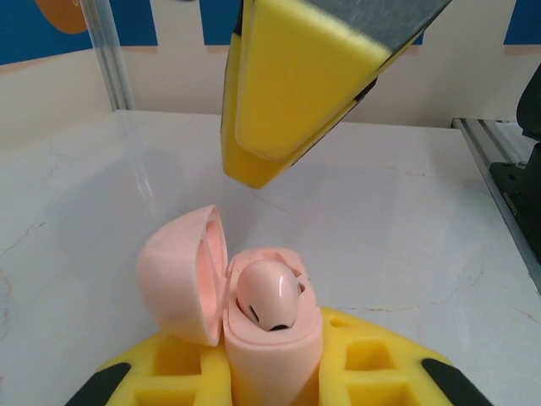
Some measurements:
**Question:** Guess how far the point at <366, 74> is from the lens.
**Answer:** Approx. 8 centimetres

**Question:** Quick check: how far is the point at <195, 30> from the point at <35, 242>?
**Answer:** Approx. 52 centimetres

**Question:** Which would the camera see as farther away: the point at <8, 95> or the point at <84, 233>?
**Answer:** The point at <8, 95>

